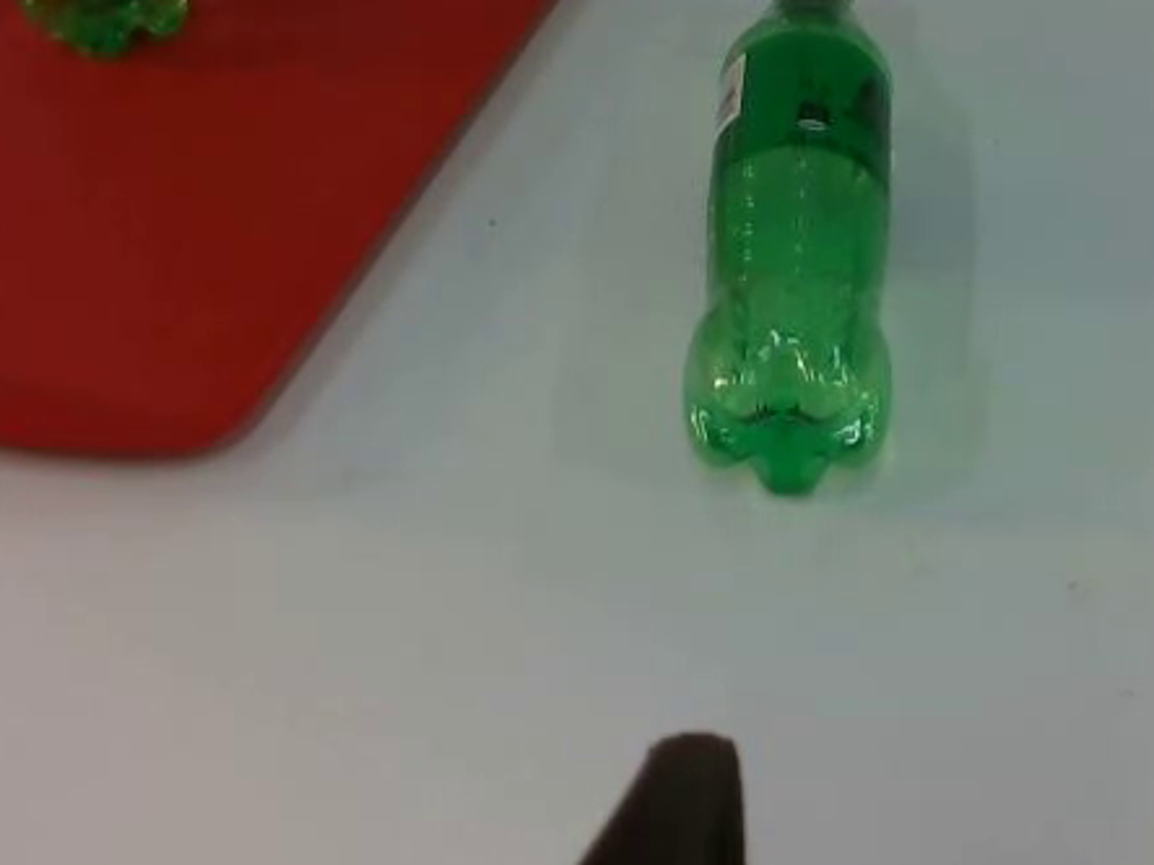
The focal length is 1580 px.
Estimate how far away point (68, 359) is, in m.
0.518
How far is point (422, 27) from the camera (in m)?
0.630
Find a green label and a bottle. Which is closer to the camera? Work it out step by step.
Green label: at (801, 89), depth ≈ 51.5 cm
Bottle: at (791, 364), depth ≈ 45.0 cm
Depths: 45.0 < 51.5
Closer: bottle
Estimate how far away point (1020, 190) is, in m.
0.571
